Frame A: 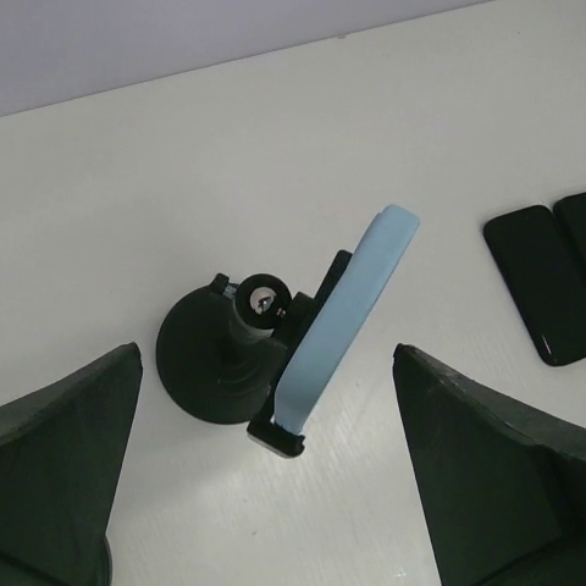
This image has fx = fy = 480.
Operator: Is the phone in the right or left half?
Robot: right
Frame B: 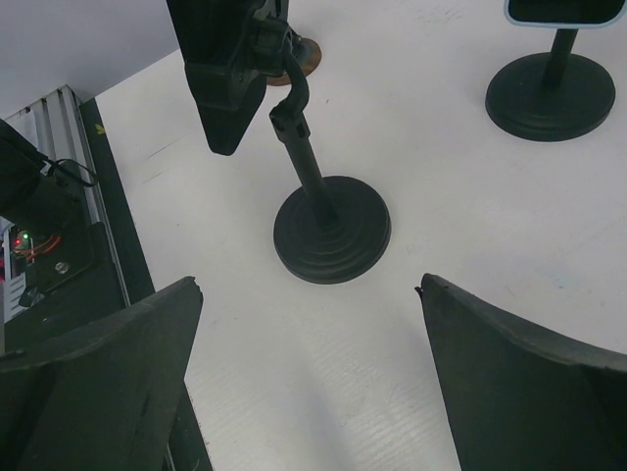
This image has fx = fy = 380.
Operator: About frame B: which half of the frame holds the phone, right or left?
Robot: right
